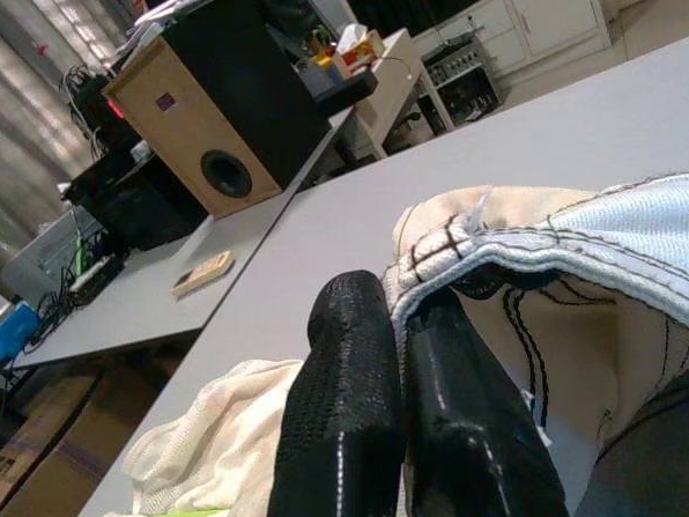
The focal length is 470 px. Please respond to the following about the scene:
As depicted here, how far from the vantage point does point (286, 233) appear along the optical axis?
0.73 meters

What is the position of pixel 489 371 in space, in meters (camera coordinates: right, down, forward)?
(0.020, 0.016, 0.066)

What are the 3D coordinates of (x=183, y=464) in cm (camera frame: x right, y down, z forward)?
(-13.4, 17.1, 38.8)

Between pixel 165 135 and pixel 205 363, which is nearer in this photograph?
pixel 205 363

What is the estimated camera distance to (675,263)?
72mm

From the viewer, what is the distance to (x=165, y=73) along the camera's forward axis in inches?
31.37

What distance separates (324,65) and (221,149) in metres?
0.42

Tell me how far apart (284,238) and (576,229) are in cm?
65.0

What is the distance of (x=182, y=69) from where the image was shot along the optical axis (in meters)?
0.78

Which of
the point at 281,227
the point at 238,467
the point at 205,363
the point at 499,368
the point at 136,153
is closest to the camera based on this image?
the point at 499,368

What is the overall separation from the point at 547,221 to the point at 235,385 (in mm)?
383

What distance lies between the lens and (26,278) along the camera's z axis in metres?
1.16

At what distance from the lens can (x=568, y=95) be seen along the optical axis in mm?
564

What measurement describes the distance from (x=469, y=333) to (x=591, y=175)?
16.43 inches

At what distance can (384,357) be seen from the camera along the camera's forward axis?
0.07 meters

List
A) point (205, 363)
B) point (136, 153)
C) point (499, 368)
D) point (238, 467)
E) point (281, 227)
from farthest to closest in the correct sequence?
point (136, 153), point (281, 227), point (205, 363), point (238, 467), point (499, 368)

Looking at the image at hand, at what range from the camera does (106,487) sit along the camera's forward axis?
0.47 metres

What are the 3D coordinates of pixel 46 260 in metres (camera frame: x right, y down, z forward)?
(-0.743, 0.006, 1.172)

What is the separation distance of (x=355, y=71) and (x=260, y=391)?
106.1 cm

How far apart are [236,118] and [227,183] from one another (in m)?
0.14

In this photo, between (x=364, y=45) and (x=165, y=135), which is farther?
(x=364, y=45)

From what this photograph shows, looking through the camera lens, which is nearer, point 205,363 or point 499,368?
point 499,368

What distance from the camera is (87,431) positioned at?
107.9 cm
